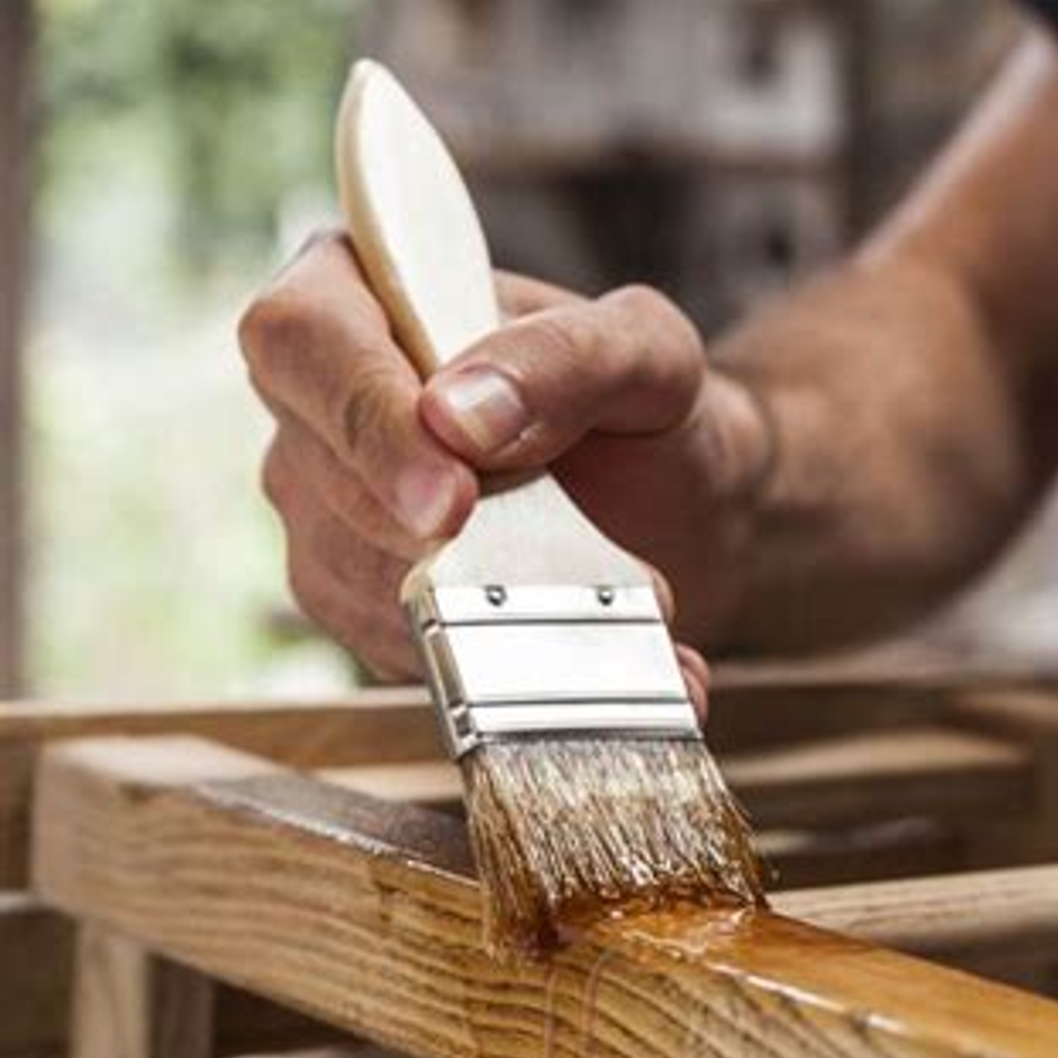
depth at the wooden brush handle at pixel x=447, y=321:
0.812 meters.
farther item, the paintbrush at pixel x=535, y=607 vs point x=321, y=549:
Point x=321, y=549.
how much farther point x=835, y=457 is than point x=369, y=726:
0.207 meters.
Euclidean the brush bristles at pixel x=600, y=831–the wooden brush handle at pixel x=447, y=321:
0.143 meters.
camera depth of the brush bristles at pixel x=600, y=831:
0.721 meters.
